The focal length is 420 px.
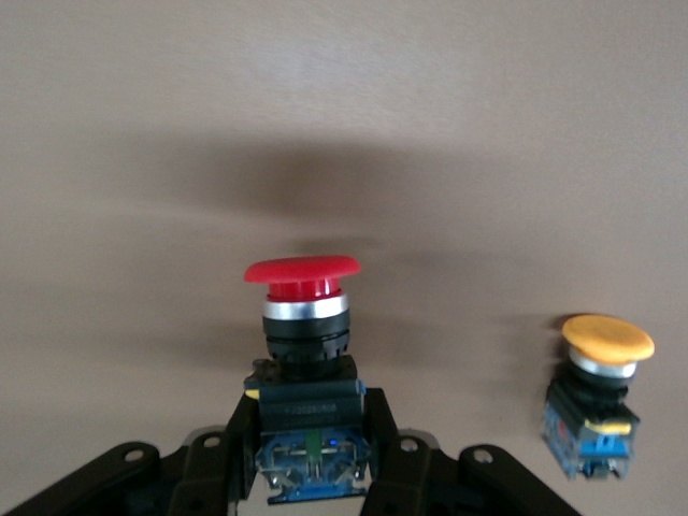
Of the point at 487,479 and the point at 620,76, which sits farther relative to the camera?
the point at 620,76

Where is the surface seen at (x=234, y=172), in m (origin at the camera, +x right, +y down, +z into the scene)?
(-0.052, -0.040, 0.192)

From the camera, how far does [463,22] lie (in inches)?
6.88

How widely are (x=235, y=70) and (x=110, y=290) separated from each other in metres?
0.124

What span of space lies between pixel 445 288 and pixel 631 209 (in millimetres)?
99

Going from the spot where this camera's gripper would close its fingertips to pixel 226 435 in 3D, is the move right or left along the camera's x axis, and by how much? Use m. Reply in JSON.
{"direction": "left", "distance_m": 0.024}

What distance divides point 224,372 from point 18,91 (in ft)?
0.525

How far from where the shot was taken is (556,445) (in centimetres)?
22.5

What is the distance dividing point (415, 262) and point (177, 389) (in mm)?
146

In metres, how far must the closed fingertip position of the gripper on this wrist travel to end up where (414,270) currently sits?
0.084

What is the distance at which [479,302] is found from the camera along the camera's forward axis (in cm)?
21.6

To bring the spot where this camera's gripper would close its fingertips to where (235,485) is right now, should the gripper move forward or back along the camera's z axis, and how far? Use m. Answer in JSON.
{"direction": "back", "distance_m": 0.047}

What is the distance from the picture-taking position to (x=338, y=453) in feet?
0.433

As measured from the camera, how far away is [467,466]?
4.13 inches

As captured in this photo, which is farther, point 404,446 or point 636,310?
point 636,310

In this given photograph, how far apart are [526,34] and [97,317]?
0.799 feet

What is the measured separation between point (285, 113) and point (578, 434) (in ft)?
0.687

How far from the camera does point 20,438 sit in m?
0.233

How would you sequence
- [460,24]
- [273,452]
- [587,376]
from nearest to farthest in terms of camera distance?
[273,452] → [460,24] → [587,376]

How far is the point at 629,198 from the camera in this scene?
7.92 inches

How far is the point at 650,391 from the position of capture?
0.237 metres

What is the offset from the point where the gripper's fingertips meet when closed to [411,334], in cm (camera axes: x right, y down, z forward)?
(4.5, -2.0, 5.7)

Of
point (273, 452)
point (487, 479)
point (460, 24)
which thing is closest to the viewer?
point (487, 479)

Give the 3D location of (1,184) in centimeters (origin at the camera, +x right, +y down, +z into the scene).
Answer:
(-15.9, -3.5, 19.0)

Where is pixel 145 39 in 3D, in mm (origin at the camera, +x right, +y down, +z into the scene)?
(-85, -93, 173)

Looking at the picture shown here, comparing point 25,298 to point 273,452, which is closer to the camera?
point 273,452

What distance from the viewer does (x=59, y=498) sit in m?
0.095
